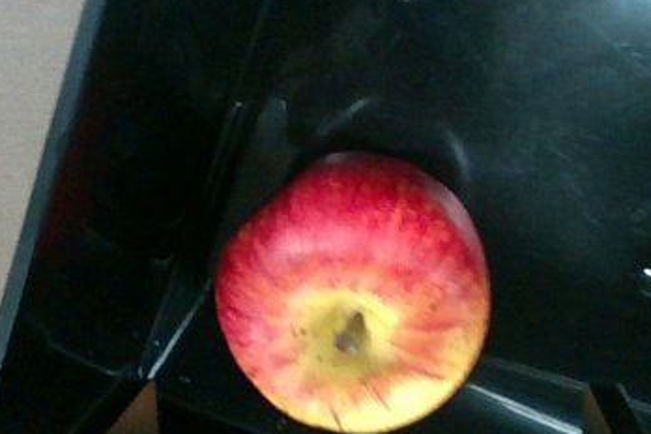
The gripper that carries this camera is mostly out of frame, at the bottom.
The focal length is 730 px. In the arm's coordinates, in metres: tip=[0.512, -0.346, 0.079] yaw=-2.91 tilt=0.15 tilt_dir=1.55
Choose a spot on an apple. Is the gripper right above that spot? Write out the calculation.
Apple: at (354, 303)
Going straight down, the gripper lands at: (376, 380)
Offset right in the picture: about -0.004 m
Offset up in the picture: about 0.021 m
Picture right, in the arm's axes = (cos(yaw), sin(yaw)) = (cos(-2.91), sin(-2.91)) = (-0.973, -0.230)
Picture up, in the arm's axes = (-sin(yaw), cos(yaw)) = (0.230, -0.973)
Move = offset right * picture right + offset up * picture up = -0.004 * (-0.973, -0.230) + 0.021 * (0.230, -0.973) = (0.009, -0.020) m
Goal = tip + move = (0.512, -0.346) + (0.009, -0.020) = (0.521, -0.366) m
Distance to move = sqrt(0.009^2 + (-0.020)^2) = 0.022 m
Lined up (within 0.02 m)? 0.022 >= 0.02, so no
